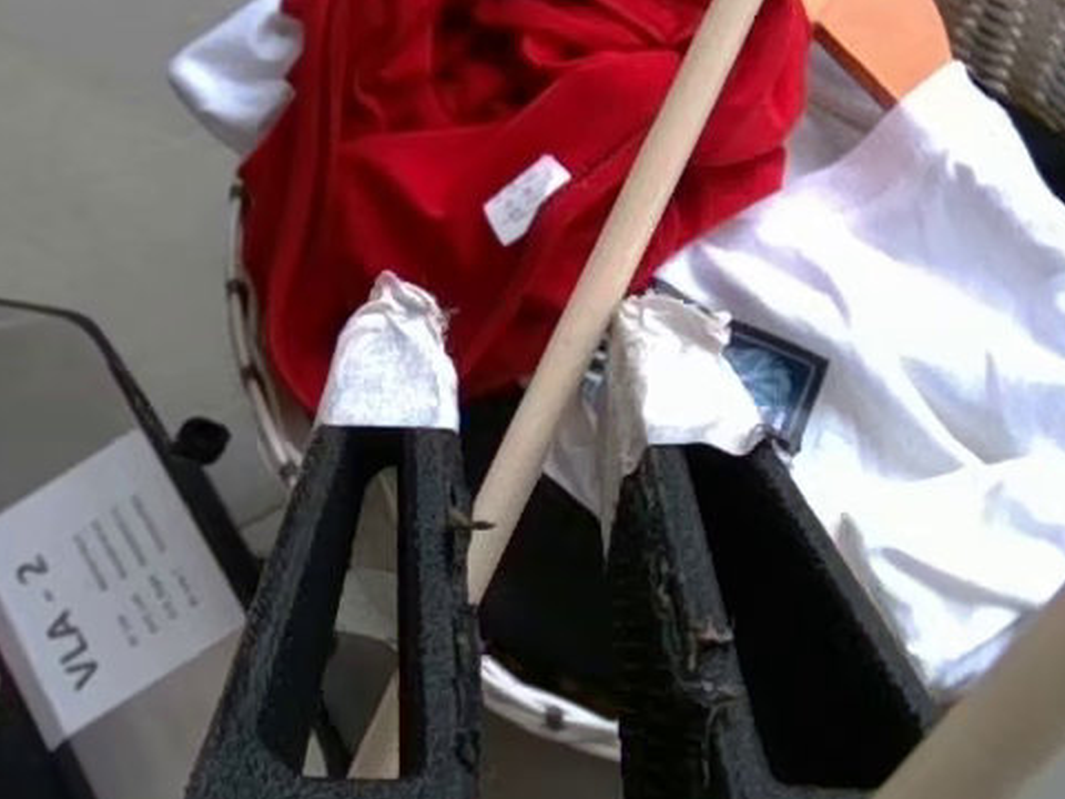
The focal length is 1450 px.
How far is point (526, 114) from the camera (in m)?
0.467
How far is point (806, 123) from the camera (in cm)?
55.1
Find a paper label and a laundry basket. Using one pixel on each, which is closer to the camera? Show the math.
Paper label: at (98, 584), depth ~ 60.1 cm
Laundry basket: at (1055, 47), depth ~ 54.4 cm
Depths: 54.4 < 60.1
Closer to the camera: laundry basket
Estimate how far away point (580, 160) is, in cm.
46.3
